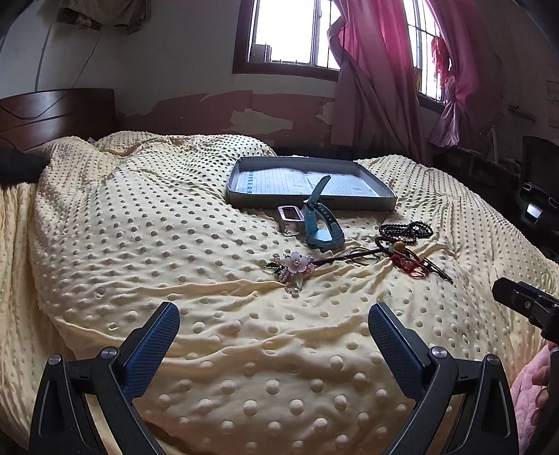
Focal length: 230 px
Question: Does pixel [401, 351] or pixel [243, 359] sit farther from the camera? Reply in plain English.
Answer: Between pixel [401, 351] and pixel [243, 359], the greater distance from the camera belongs to pixel [243, 359].

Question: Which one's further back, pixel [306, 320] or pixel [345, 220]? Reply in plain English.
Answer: In this photo, of pixel [306, 320] and pixel [345, 220], the more distant one is pixel [345, 220].

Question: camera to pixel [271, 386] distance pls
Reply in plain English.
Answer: The image puts pixel [271, 386] at a depth of 12.5 cm.

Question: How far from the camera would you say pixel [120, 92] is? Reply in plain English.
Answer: Pixel [120, 92] lies at roughly 109.3 cm from the camera.

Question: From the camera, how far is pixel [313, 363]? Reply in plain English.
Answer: The depth of pixel [313, 363] is 13.7 cm.

